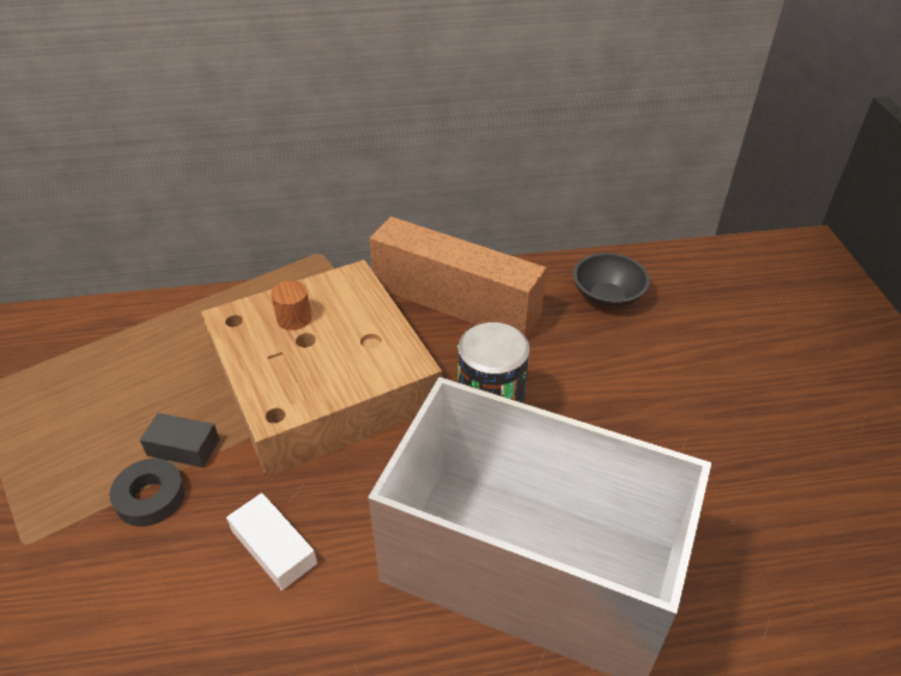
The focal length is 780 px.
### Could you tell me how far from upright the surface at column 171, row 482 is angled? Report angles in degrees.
89°.

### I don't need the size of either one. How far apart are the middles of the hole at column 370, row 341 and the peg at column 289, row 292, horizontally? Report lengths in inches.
3.9 inches.

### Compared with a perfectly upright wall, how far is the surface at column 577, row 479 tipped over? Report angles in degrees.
0°.

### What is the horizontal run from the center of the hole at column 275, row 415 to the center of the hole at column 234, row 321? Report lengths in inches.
6.2 inches.

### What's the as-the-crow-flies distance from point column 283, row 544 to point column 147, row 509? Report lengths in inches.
5.9 inches.

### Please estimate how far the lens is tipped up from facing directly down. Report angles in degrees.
45°.

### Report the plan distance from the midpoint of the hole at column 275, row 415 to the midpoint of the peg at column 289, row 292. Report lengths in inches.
5.7 inches.

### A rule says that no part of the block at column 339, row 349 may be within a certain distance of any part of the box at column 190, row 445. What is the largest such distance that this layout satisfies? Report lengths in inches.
1.2 inches.

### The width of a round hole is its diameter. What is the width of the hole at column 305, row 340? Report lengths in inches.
0.9 inches.

